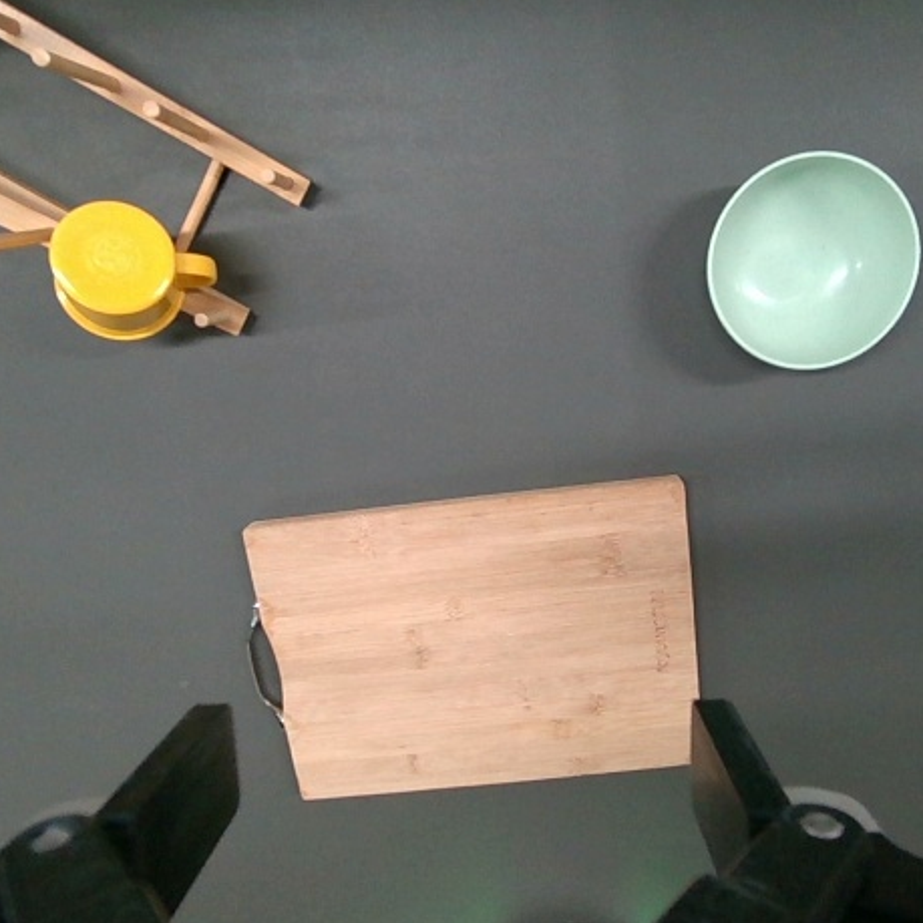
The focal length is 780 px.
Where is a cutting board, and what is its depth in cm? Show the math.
Position in the image: (493, 638)
Endpoints: (278, 664), (691, 618)
Span in the image = sqrt((691 - 278)^2 + (664 - 618)^2) = 416 px
Real span: about 32.3 cm
Distance from the camera = focal length * real span / span in the image = 780 * 32.3 / 416 = 60.6 cm
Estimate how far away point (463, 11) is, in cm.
51.1
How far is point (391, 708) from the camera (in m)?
0.61
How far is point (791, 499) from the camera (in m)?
0.58
